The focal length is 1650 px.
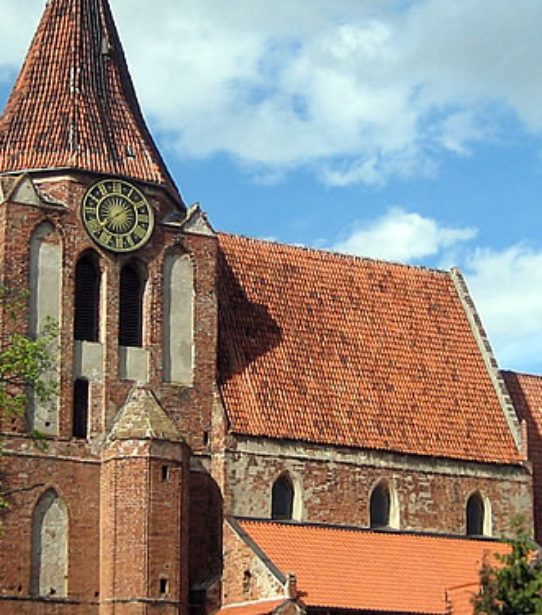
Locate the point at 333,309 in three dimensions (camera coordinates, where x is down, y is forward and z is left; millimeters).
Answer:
(72, 48397, -1823)

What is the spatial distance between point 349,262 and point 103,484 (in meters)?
12.6

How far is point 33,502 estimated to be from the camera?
134ft

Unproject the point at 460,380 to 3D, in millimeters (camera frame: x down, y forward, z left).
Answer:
(2178, 49333, -5678)

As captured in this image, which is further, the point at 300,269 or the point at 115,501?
the point at 300,269

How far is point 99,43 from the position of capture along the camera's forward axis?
46.5 meters

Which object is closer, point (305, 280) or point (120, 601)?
point (120, 601)

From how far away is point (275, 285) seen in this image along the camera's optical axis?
47828 mm

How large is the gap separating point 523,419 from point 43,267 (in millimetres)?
16675

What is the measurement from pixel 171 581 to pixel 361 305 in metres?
12.4

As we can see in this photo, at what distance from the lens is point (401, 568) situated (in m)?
42.8

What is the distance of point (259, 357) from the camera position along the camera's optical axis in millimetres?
45583

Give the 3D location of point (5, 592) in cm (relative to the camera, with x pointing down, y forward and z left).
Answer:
(688, 3977, 639)

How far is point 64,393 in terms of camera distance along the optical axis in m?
41.8

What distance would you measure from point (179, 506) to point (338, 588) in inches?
174

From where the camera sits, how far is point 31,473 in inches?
1608

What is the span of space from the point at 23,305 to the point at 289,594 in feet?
32.6

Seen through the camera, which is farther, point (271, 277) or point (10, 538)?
point (271, 277)

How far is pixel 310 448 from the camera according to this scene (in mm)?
44285

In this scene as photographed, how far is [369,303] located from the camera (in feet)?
163

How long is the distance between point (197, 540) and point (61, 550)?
11.8ft
